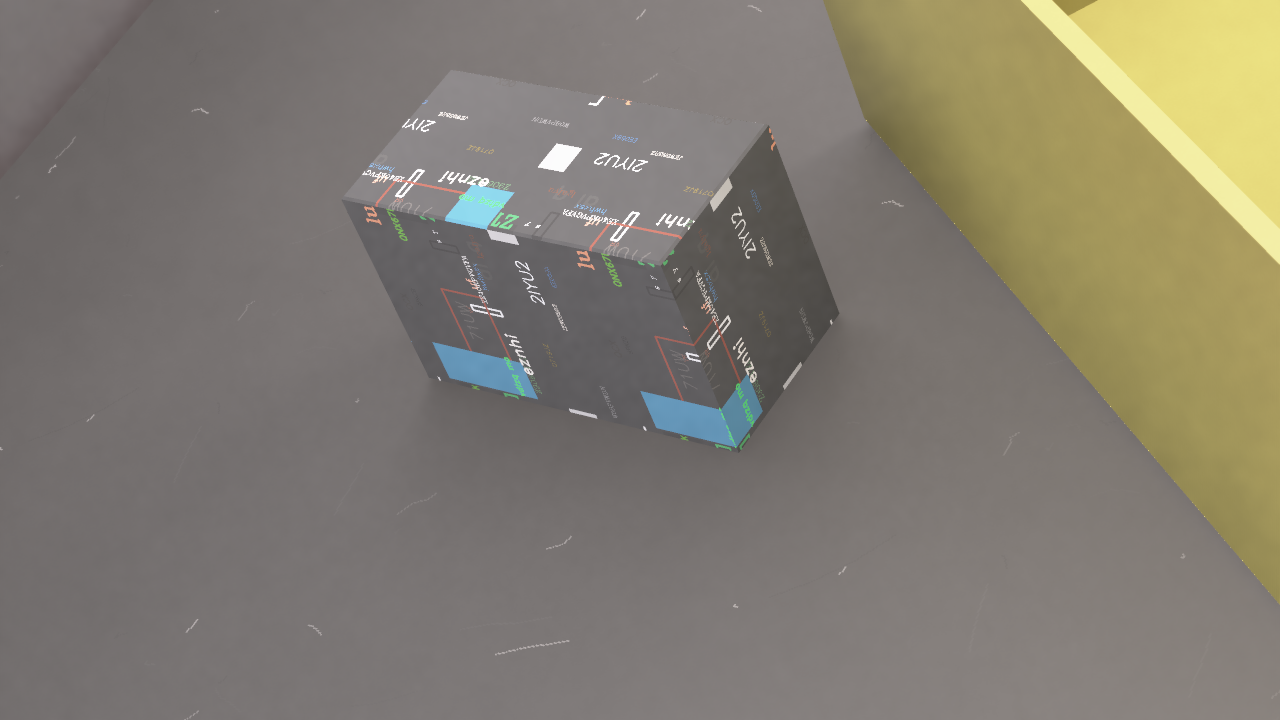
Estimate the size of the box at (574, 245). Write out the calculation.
Real span ≈ 15.3 cm
Edges: (348, 190), (837, 309)
Span in pixels = √((837 − 348)² + (309 − 190)²) = 503 px
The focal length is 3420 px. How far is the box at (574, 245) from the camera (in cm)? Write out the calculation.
Distance = focal length × real span / span in pixels = 3420 × 15.3 / 503 = 104.0 cm
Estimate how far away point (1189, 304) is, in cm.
84.4
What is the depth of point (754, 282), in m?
1.010
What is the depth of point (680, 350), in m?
0.997
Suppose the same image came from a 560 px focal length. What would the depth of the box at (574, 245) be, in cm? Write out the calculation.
Distance = focal length × real span / span in pixels = 560 × 15.3 / 503 = 17.0 cm
